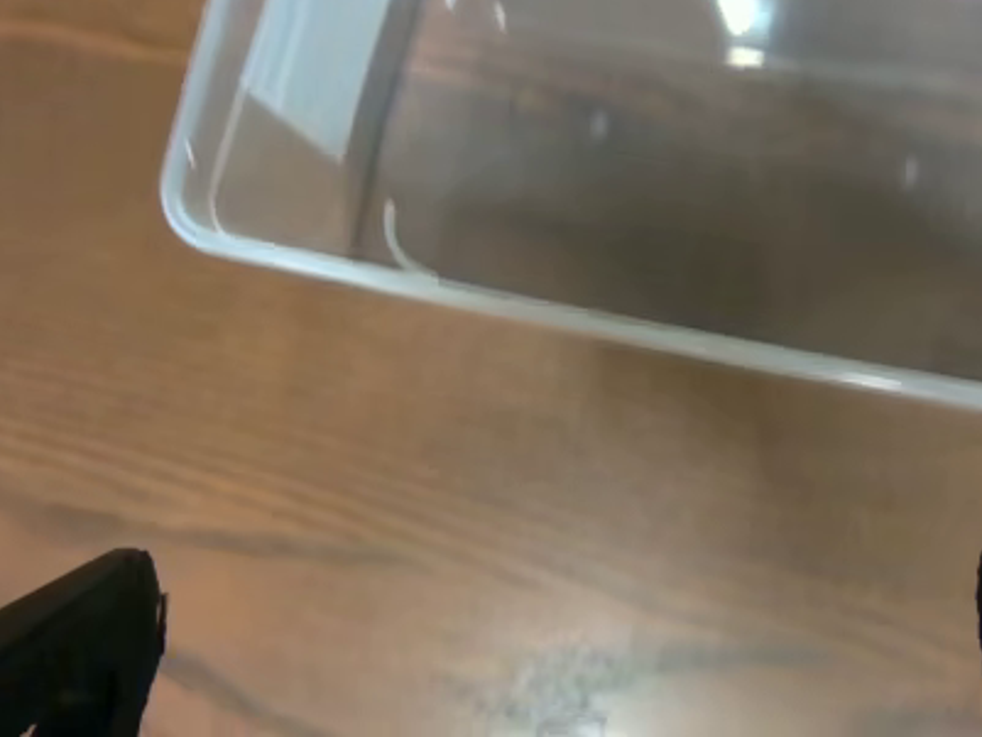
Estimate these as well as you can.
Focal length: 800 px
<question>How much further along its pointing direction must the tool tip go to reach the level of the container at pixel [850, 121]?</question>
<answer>approximately 0.232 m</answer>
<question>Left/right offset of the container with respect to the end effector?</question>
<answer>right: 0.099 m</answer>
